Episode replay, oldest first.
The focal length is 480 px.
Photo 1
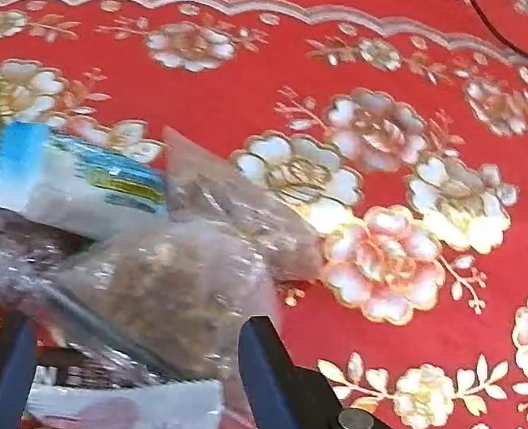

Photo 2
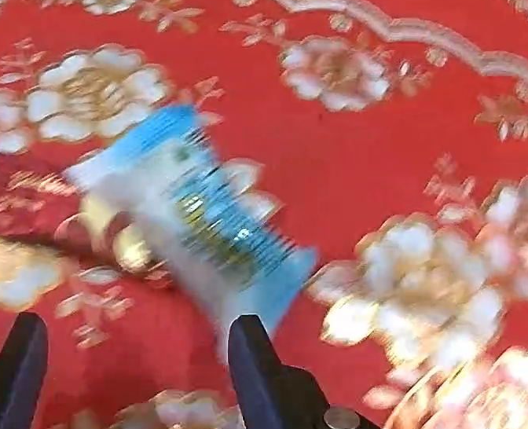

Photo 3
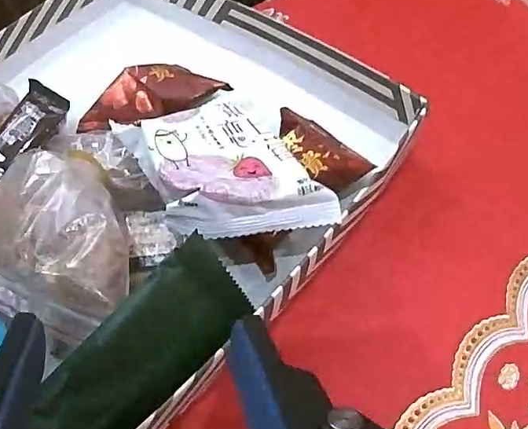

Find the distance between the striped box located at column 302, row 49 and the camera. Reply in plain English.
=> 24.1 cm or so.
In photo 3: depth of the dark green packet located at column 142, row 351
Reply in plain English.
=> Maybe 14.0 cm.
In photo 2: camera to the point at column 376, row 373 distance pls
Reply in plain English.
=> The camera is 15.5 cm from the point at column 376, row 373.
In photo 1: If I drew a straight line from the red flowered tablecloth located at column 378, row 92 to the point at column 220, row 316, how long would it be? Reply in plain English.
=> Roughly 17.4 cm.
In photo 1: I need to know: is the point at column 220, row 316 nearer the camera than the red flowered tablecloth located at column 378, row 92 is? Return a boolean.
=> true
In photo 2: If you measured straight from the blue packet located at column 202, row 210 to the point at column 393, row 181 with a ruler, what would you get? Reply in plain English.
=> I get 8.4 cm.
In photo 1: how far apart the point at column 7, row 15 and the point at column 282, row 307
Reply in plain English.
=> I get 23.8 cm.
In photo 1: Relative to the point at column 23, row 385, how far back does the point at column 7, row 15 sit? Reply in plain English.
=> 16.1 cm more distance.
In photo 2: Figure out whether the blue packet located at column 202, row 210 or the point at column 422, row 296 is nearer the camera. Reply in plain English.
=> The blue packet located at column 202, row 210 is the nearer one.
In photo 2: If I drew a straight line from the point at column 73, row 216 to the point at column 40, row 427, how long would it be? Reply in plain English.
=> 7.4 cm
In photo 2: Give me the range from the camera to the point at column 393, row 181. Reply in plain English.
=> About 18.6 cm from the camera.
